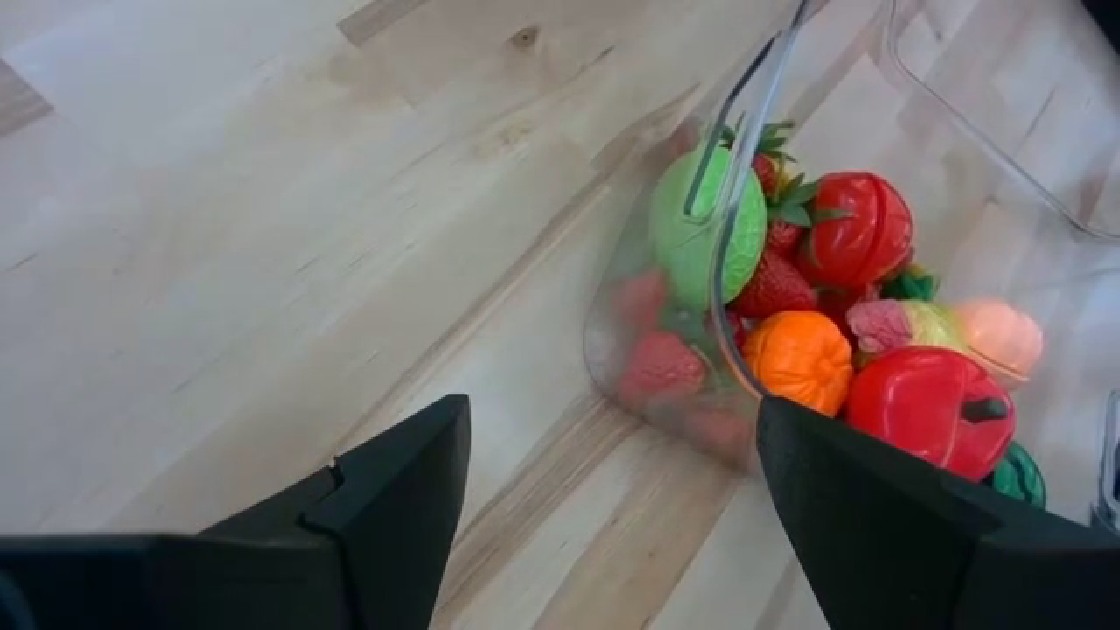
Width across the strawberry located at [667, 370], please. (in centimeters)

Roughly 3.3 centimeters.

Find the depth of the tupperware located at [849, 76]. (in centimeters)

Roughly 34.5 centimeters.

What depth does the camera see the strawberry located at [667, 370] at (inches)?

Roughly 8.8 inches.

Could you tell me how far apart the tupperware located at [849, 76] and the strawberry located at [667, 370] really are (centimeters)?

Roughly 24.8 centimeters.

